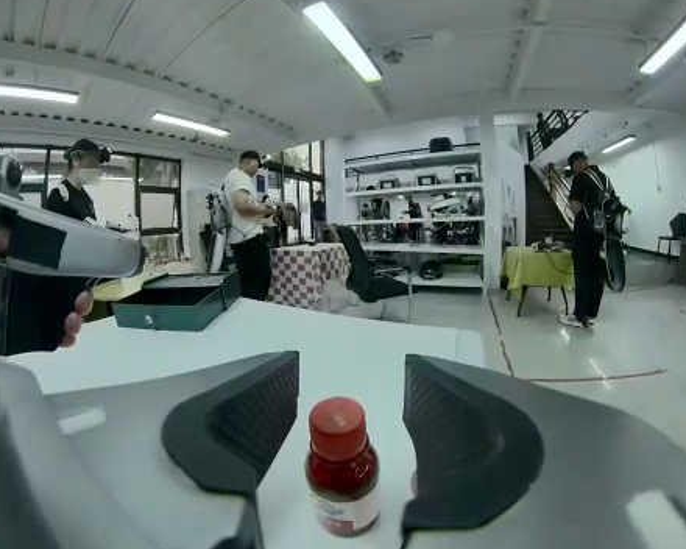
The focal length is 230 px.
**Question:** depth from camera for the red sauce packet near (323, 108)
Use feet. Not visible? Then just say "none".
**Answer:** none

